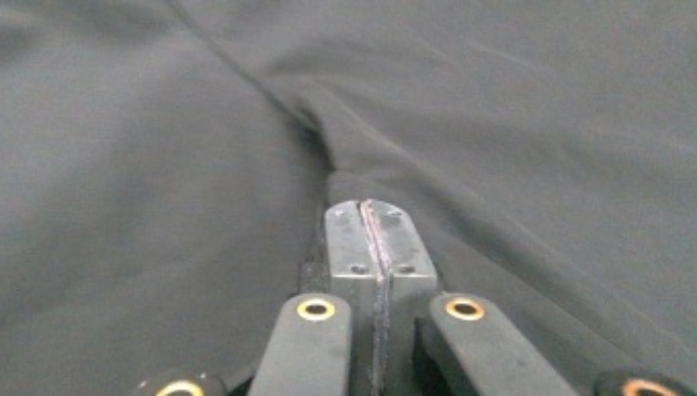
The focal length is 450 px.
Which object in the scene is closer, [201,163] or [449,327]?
[449,327]

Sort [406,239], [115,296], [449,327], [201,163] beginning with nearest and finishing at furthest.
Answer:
[449,327] → [406,239] → [115,296] → [201,163]

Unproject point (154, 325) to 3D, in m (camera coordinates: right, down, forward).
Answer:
(-0.054, 0.036, 0.119)

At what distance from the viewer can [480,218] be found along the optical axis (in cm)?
13.4

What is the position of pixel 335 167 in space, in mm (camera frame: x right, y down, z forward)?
(-5, -10, 145)

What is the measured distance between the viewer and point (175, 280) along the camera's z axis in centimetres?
12.7

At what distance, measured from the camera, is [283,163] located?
15.1 cm

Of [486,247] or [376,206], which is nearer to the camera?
[376,206]

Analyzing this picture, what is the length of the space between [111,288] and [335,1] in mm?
143

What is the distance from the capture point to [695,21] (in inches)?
8.98

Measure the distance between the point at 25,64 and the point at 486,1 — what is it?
0.642ft

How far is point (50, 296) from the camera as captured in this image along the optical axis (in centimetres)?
11.8

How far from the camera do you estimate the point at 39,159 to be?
0.445 ft

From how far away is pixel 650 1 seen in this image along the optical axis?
0.769ft

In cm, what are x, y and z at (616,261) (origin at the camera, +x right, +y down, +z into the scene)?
(8.9, 2.1, 15.4)

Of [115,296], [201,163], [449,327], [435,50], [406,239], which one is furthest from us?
[435,50]

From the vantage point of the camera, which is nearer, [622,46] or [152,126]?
[152,126]

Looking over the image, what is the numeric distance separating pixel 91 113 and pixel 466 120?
13.5 centimetres

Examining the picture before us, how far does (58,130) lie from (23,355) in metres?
0.073

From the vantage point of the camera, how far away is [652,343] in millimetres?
131

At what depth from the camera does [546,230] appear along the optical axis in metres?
0.156

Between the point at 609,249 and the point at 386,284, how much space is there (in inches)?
4.34

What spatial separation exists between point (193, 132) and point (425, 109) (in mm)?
86
